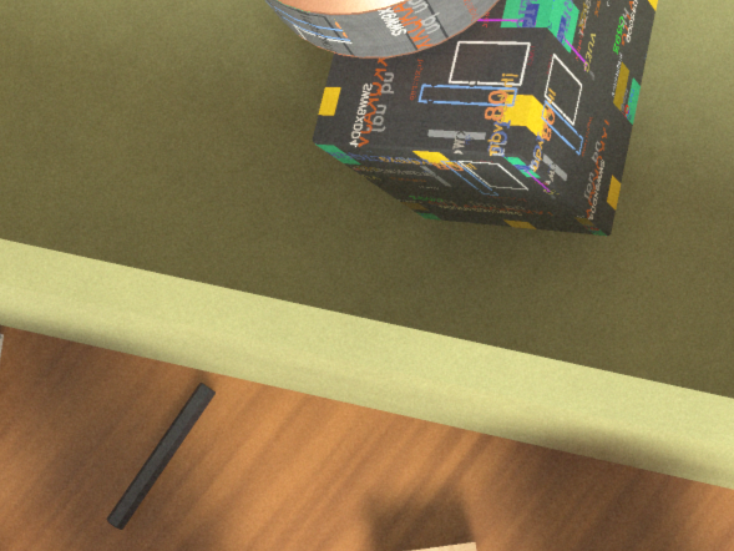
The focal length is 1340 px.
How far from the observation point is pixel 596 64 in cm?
39.3

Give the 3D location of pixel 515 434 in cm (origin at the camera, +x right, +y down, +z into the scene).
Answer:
(4.6, 4.9, 41.6)

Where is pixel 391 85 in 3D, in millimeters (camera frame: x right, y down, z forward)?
(7, -54, 382)

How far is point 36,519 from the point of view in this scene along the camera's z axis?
17.50 inches

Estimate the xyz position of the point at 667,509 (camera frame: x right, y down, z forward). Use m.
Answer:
(0.096, 0.075, 0.430)

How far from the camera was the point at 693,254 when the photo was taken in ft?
1.451

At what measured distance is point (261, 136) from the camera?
0.462 meters

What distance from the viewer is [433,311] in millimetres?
445

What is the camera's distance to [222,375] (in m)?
0.449

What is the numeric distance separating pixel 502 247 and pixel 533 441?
0.066 m

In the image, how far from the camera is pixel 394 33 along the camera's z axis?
35.8 centimetres

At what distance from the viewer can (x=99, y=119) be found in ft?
1.533

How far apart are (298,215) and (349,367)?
0.412 ft

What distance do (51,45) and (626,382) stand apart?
255mm

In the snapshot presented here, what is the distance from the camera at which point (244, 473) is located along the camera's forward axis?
44.2cm
